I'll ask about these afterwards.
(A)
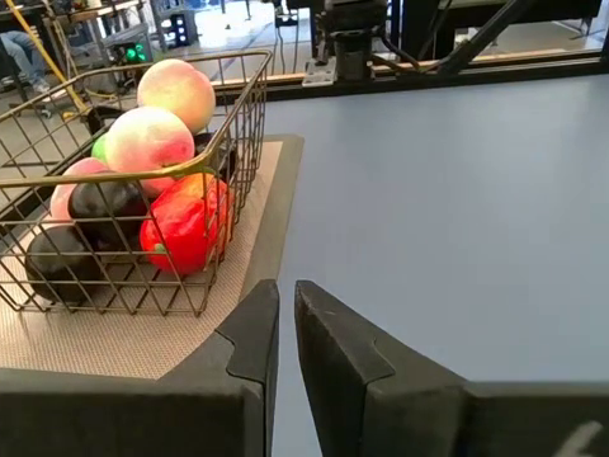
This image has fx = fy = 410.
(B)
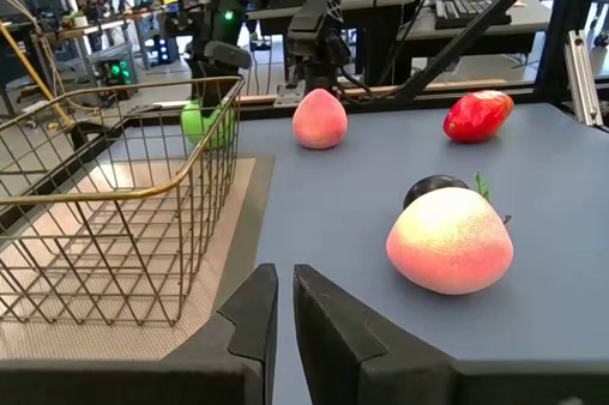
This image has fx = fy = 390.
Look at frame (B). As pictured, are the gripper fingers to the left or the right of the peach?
Left
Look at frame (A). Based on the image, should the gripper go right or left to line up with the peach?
Left
